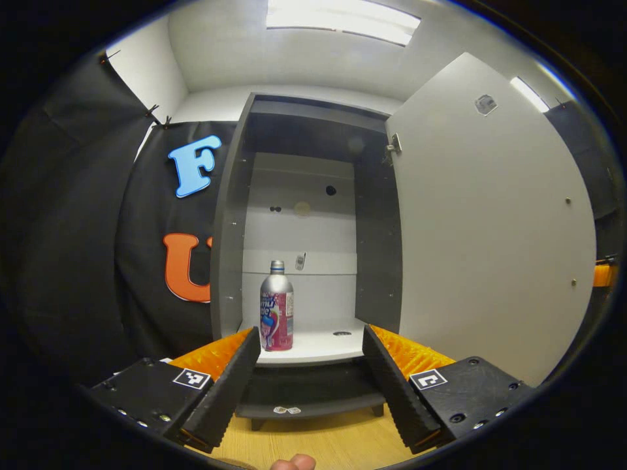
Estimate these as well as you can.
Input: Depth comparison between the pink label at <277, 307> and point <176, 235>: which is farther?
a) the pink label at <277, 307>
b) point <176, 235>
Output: b
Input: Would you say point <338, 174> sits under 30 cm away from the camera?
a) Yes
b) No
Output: b
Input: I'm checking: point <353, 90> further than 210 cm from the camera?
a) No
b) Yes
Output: a
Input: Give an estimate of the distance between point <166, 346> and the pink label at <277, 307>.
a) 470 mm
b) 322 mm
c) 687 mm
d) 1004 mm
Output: c
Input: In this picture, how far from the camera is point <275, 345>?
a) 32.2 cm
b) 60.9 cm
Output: a
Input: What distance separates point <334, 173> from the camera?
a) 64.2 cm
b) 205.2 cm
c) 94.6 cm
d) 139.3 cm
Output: a
